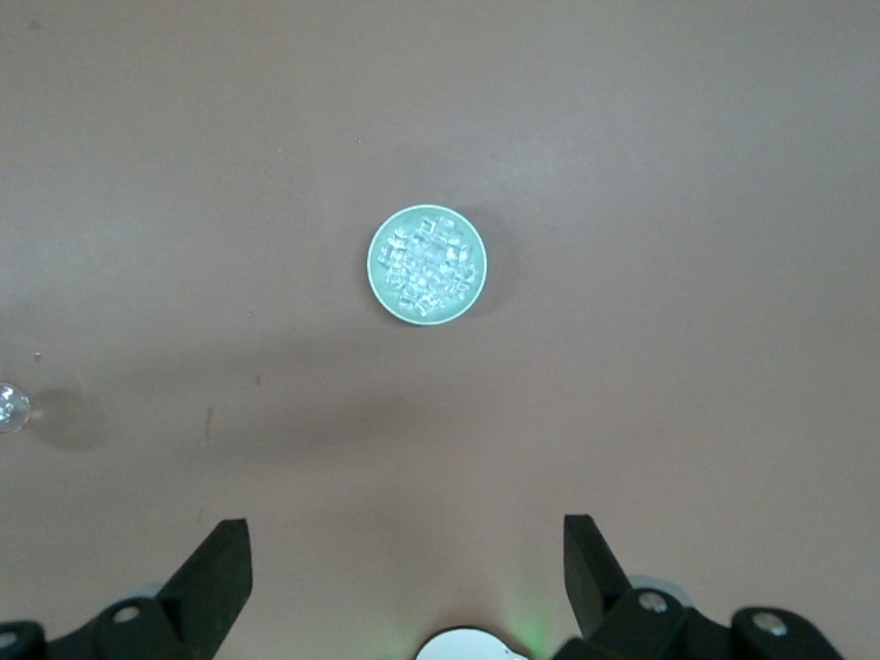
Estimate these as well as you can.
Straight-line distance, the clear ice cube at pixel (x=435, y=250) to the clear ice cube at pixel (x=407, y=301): 67 mm.
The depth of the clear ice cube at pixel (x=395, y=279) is 624 mm.
